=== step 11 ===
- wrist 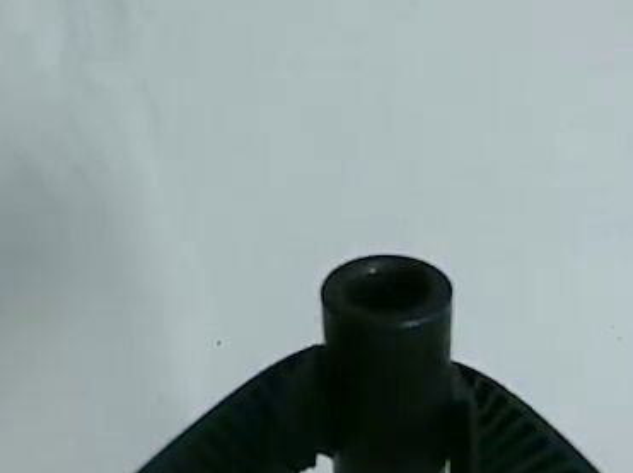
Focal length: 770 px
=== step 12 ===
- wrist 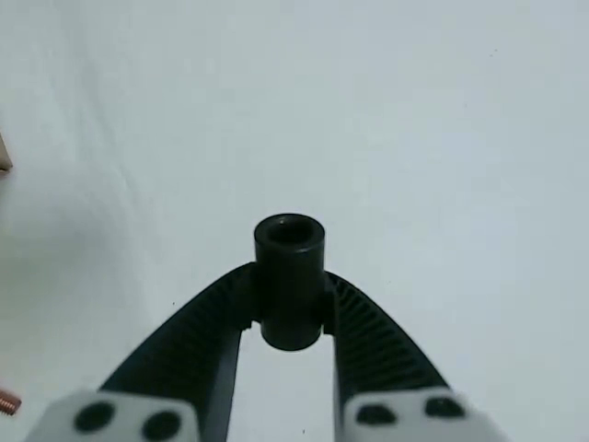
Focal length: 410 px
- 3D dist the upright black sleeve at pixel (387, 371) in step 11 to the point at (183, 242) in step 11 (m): 0.153
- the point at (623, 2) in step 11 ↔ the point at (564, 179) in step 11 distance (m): 0.067
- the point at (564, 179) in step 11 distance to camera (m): 0.264
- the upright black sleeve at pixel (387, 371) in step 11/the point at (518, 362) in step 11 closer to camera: upright black sleeve at pixel (387, 371) in step 11
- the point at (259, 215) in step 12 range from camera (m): 0.264
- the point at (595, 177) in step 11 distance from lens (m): 0.264
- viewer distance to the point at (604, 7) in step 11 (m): 0.266
